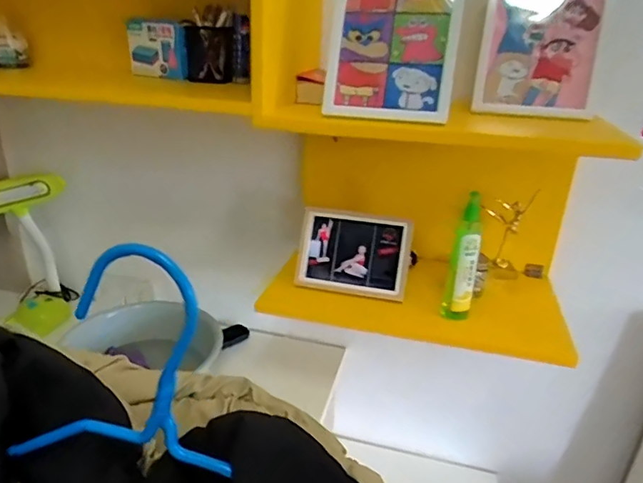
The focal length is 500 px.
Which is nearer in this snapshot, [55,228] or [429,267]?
[429,267]

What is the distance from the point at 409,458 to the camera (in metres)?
1.202

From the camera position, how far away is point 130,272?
1.180 m

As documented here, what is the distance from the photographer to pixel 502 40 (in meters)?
0.707

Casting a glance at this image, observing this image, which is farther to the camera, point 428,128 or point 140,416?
point 428,128

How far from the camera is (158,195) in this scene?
41.76 inches

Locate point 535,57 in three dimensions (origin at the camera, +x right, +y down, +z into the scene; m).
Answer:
(0.301, -0.258, 0.707)

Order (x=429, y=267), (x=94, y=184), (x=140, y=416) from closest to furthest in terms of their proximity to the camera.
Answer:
(x=140, y=416), (x=429, y=267), (x=94, y=184)

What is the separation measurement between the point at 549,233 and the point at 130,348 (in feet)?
2.800

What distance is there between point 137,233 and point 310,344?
18.79 inches

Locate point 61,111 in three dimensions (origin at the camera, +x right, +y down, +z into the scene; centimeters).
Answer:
(-52.9, -26.3, 99.0)

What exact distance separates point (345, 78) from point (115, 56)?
51.9 centimetres

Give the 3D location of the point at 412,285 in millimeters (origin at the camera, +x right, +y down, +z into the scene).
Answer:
(159, 77, 872)

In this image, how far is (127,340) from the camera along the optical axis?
104.7 centimetres

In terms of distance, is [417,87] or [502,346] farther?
[502,346]

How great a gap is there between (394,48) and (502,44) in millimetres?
175

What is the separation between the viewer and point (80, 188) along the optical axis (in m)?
1.090

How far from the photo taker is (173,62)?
0.859 meters

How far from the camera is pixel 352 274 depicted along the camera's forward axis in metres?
0.856

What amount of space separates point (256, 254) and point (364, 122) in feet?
1.590

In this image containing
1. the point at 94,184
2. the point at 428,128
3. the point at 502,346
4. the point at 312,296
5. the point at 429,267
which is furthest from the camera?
the point at 94,184

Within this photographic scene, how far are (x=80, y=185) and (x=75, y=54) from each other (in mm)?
275

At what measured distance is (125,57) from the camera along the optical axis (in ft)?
3.050
